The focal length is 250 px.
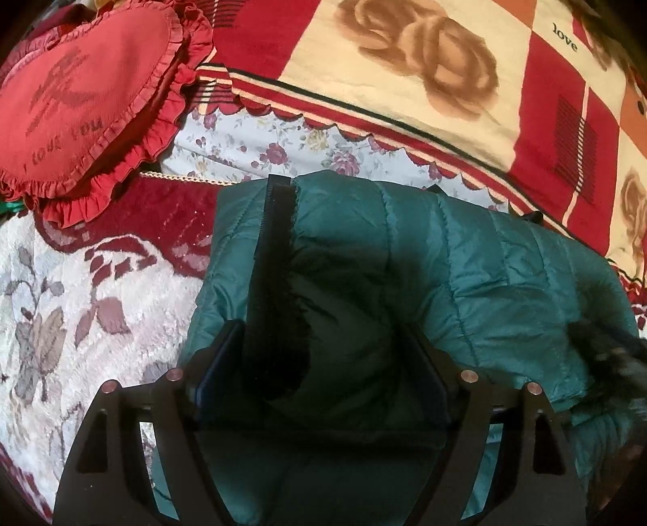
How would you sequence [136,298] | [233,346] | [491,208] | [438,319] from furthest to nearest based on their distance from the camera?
1. [491,208]
2. [136,298]
3. [438,319]
4. [233,346]

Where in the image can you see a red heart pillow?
(88, 101)

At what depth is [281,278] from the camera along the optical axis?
0.351 feet

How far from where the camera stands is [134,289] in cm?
16.8

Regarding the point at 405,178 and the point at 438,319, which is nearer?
the point at 438,319

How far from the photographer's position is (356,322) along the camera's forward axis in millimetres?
102

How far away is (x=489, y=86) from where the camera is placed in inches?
7.10

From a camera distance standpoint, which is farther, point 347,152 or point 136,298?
point 347,152

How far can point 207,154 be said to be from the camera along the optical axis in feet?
0.832

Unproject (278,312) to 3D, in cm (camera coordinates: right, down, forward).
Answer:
(-1.7, 1.9, 9.8)

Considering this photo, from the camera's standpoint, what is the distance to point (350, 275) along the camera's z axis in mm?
113

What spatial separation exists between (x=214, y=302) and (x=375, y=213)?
9.1cm

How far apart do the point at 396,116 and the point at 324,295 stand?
20.7 cm

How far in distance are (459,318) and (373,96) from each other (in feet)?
0.724

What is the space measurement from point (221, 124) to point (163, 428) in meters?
0.288

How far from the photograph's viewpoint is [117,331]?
5.50 inches

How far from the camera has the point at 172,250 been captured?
0.671ft

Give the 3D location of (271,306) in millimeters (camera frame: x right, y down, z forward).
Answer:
(-19, 16, 99)
